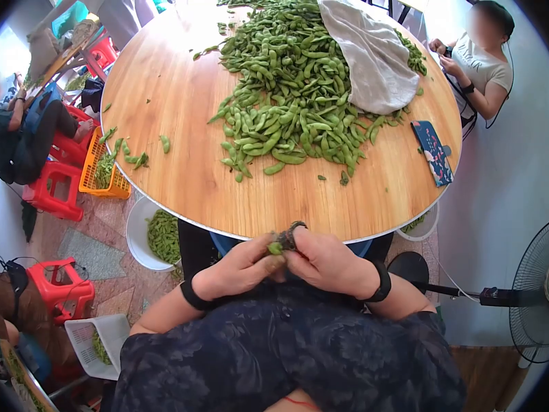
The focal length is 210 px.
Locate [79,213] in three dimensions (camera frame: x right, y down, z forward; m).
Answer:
(-1.396, 0.047, 1.025)

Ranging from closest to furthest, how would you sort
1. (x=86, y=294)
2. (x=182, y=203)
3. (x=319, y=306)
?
(x=319, y=306), (x=182, y=203), (x=86, y=294)

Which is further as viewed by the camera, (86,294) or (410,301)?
(86,294)

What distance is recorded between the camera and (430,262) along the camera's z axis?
1.08m

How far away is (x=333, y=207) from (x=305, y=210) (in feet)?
0.17

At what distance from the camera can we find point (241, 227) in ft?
1.10

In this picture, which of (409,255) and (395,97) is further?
(409,255)

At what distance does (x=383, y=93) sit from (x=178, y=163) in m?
0.45

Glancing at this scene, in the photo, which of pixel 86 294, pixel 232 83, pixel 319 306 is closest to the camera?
pixel 319 306

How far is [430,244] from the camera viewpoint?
1.10 metres

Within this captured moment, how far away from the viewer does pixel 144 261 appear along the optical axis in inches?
26.73

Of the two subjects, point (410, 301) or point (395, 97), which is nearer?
point (410, 301)

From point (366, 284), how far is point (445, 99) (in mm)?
651

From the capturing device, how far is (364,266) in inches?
10.01

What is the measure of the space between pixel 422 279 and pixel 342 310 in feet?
4.04

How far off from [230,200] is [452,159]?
1.840ft

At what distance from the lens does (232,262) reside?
26.4 centimetres

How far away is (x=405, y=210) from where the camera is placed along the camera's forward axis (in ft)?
1.17

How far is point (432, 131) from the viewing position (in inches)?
15.20

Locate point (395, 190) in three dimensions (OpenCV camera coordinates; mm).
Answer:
(237, -32, 363)

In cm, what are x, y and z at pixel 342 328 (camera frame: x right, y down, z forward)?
(8.1, 14.5, 20.9)

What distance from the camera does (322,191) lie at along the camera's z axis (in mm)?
354

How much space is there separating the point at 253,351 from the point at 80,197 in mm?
1694
